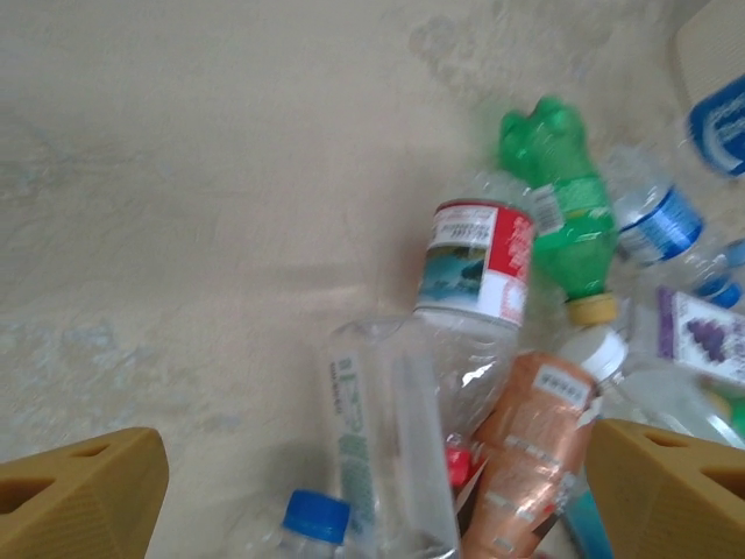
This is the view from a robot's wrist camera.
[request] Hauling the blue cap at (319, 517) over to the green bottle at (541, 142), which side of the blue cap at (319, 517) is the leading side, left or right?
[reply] right
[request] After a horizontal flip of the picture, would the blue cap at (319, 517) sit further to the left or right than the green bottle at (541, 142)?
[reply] right
